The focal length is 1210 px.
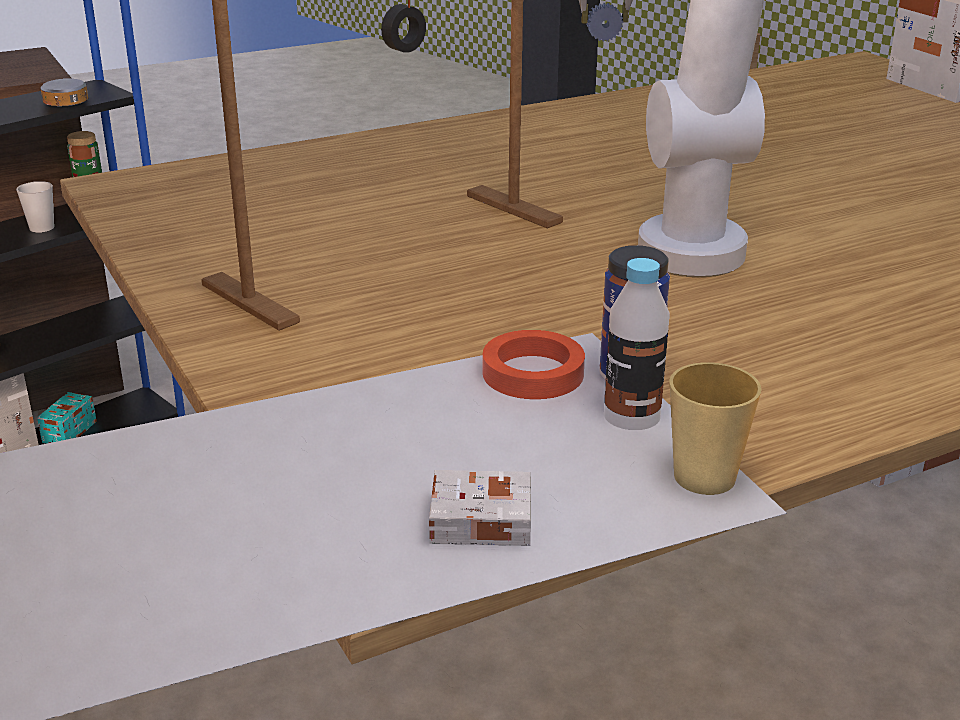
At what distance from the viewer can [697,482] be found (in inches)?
42.49

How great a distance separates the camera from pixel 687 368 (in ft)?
3.572

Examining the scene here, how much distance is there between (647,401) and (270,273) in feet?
1.820

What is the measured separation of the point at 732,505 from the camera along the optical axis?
1071 millimetres

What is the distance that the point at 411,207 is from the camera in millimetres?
1686

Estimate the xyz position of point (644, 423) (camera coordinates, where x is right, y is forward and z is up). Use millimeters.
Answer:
(161, 1177, -62)

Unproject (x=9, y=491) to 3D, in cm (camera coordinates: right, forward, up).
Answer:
(-42.4, 108.6, -11.9)

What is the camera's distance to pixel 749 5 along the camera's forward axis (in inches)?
51.90

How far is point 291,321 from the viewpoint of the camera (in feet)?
4.483

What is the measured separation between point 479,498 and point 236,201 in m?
0.511

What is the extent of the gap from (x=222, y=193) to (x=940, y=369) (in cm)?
100.0

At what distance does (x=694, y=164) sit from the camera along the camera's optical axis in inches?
56.89

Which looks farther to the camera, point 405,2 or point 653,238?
point 405,2

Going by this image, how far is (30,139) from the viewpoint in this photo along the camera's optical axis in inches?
98.95

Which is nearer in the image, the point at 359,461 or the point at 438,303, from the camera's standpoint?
the point at 359,461

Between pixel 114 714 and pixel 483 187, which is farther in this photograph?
pixel 114 714

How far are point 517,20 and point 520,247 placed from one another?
29.0cm
